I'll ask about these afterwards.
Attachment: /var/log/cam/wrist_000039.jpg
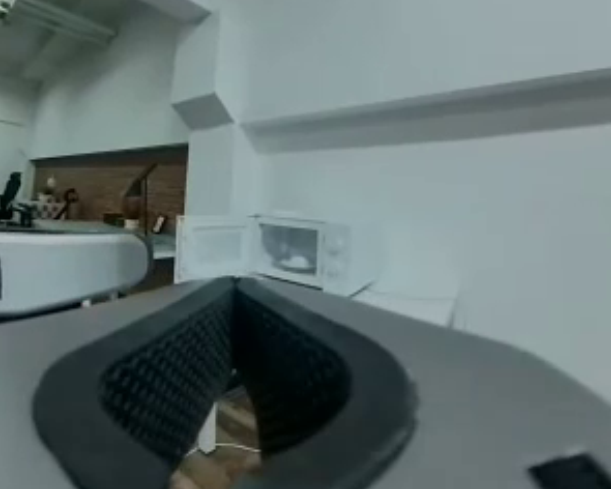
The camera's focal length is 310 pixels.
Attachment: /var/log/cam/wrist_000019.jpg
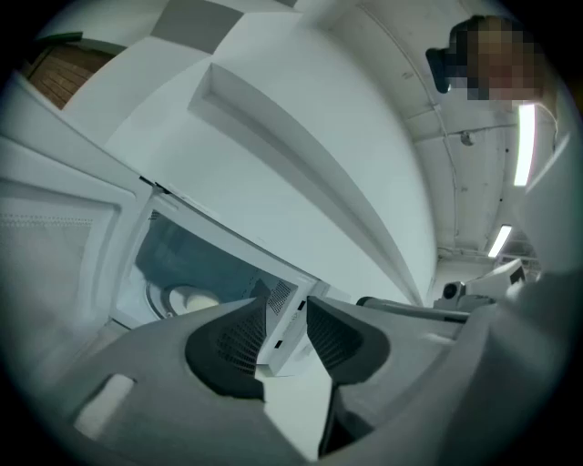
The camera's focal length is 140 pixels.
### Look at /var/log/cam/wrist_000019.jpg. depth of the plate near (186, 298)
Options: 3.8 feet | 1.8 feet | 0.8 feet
0.8 feet

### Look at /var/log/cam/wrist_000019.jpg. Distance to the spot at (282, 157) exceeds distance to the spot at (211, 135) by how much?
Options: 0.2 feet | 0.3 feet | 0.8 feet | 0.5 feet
0.5 feet

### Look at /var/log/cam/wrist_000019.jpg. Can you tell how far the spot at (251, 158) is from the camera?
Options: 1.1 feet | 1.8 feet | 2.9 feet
1.8 feet

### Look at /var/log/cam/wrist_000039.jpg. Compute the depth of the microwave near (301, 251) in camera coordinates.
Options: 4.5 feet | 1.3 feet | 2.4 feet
4.5 feet

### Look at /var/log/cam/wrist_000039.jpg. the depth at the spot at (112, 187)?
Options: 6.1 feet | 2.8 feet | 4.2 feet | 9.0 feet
9.0 feet

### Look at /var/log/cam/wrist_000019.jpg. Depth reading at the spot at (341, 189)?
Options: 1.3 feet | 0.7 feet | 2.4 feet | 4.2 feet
2.4 feet

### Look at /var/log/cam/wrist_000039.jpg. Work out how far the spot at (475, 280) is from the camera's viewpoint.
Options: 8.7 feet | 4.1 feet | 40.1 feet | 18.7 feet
4.1 feet

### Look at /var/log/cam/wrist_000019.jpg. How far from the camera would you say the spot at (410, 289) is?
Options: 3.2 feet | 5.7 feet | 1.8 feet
5.7 feet

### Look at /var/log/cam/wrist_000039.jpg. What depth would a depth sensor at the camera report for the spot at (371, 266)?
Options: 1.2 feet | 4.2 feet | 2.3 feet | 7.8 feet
4.2 feet

